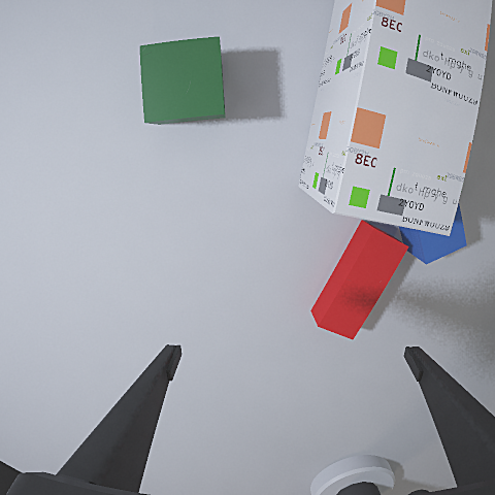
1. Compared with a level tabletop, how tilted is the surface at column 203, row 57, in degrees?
0
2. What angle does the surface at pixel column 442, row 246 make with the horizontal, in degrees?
0
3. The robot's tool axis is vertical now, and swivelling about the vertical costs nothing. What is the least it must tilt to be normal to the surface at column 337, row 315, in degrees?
0
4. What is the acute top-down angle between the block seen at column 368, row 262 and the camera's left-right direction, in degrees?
64
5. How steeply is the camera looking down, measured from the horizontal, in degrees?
72
